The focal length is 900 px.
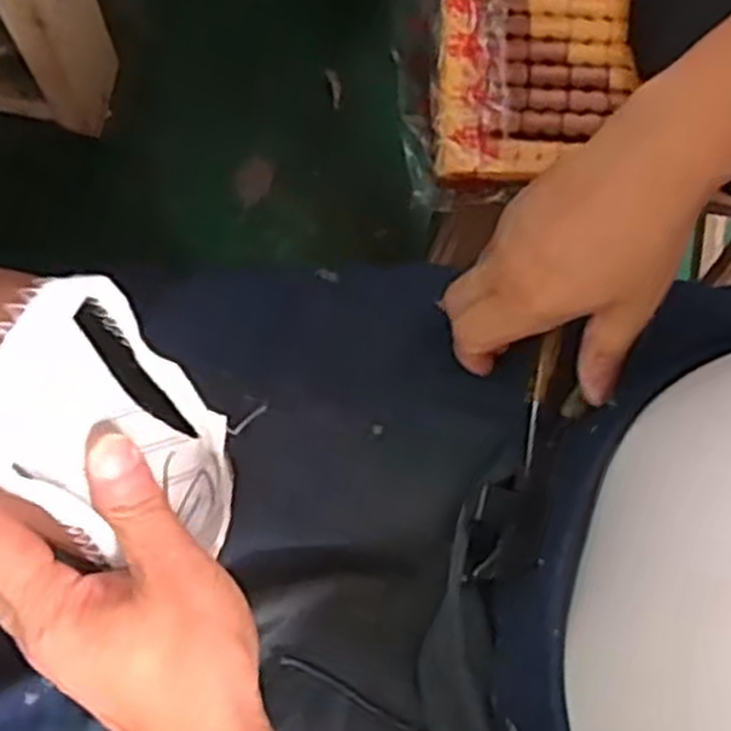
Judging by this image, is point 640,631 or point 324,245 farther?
point 324,245

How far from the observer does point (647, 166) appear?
39.4cm

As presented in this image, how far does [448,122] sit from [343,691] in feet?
1.23

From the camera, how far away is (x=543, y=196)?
0.43m

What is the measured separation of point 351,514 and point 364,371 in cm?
7.7

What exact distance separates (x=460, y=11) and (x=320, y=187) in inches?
17.70

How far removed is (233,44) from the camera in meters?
1.06

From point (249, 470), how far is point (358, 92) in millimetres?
721

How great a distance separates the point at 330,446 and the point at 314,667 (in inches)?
4.60

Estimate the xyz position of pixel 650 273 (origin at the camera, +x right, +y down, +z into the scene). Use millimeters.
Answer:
(128, -41, 413)

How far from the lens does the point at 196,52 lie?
3.457ft

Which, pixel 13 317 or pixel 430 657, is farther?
pixel 430 657

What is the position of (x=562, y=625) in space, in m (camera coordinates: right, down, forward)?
(0.082, 0.109, 0.379)

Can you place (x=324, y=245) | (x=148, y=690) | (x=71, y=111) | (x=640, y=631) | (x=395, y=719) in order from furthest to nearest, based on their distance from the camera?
(x=324, y=245), (x=71, y=111), (x=395, y=719), (x=640, y=631), (x=148, y=690)

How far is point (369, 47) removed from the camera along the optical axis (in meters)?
1.09

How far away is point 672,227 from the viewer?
0.40m

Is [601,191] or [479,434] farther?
[479,434]

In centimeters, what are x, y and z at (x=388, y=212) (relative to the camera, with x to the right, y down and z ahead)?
(2.6, -18.1, 107.4)

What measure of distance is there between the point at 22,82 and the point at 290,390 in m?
0.64

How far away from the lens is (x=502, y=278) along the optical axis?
1.441 ft

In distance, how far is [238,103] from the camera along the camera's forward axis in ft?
3.47

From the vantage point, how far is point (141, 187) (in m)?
1.02

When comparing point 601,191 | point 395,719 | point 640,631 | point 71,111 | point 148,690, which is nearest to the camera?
point 148,690
